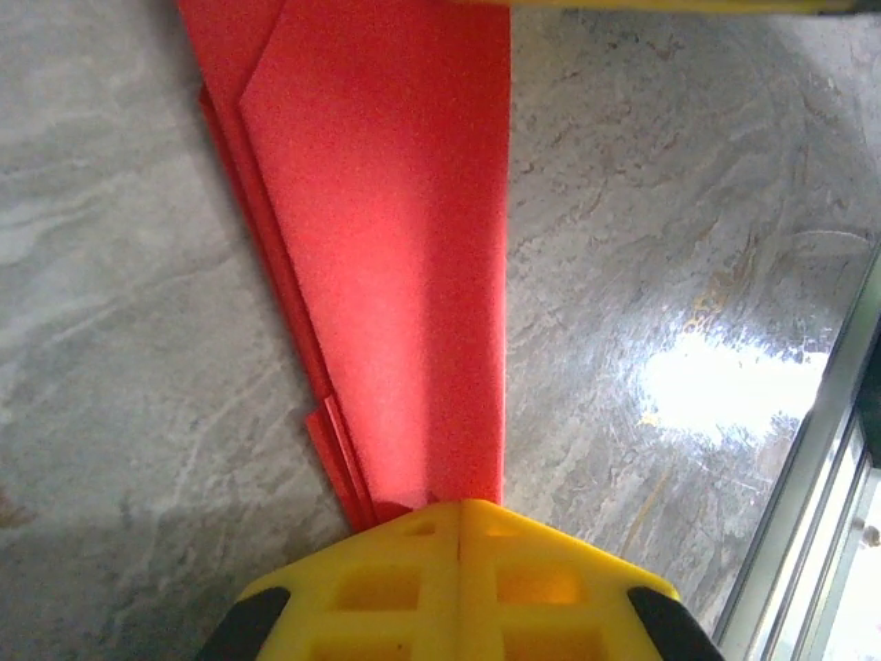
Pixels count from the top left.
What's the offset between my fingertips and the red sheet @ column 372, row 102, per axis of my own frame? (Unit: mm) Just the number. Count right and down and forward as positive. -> -12, -68, 12
